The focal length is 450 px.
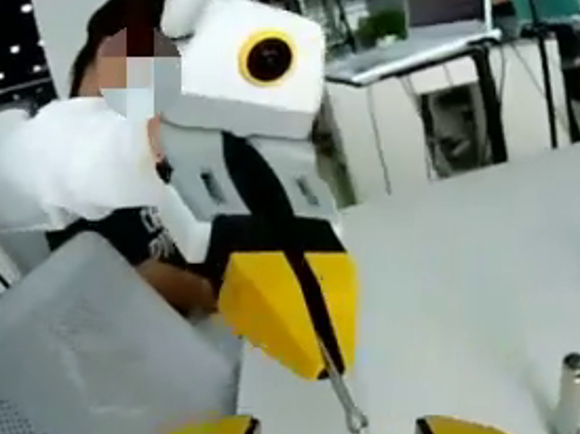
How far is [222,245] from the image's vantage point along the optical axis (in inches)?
6.28

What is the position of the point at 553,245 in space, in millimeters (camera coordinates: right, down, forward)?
(247, 26, 370)

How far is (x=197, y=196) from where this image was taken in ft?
0.567

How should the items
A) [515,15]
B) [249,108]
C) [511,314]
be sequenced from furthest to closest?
[515,15], [511,314], [249,108]

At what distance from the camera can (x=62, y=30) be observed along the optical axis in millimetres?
3998

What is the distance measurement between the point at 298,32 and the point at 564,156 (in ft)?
1.694

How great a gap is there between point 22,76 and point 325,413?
5587mm

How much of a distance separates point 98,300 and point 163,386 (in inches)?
3.04

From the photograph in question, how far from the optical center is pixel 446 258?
415 mm

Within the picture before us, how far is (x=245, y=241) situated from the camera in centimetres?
15.9

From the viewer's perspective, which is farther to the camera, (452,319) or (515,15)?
(515,15)

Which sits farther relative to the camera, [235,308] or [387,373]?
[387,373]

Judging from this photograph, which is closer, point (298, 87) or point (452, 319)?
point (298, 87)

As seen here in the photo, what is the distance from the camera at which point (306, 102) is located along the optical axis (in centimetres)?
21.3

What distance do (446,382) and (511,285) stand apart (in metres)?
0.120

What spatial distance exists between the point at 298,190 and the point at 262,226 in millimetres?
36

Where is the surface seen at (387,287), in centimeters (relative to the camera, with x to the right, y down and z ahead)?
(8.9, 6.5, 40.3)

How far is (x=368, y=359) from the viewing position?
1.057 feet

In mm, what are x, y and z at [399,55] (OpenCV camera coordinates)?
(172, -258, 667)

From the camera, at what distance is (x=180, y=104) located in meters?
0.193

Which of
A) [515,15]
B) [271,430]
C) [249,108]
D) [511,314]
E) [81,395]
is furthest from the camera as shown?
[515,15]

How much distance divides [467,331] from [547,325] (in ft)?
0.205

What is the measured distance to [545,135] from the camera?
6.172 ft
